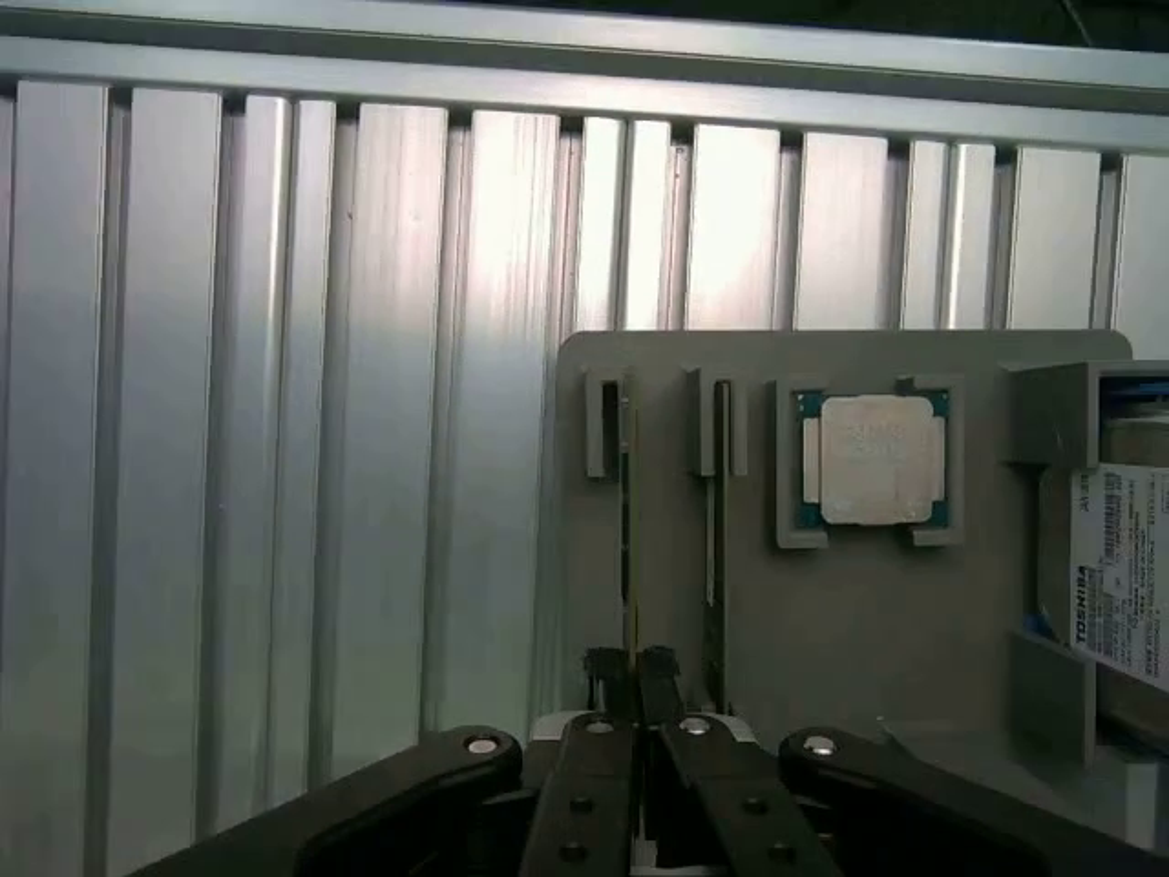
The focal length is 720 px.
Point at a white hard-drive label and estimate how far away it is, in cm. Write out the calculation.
Position in the image: (1118, 569)
Opposite edges: (1118, 464), (1118, 669)
Size in pixels = 669 - 464 = 205 px
Real size ~ 6.2 cm
Depth = focal length * real size / size in pixels = 720 * 6.2 / 205 = 21.8 cm
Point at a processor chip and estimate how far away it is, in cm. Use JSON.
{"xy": [875, 455], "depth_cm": 24.2}
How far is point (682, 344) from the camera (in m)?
0.254
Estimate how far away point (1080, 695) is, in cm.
22.4
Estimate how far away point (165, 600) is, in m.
0.257
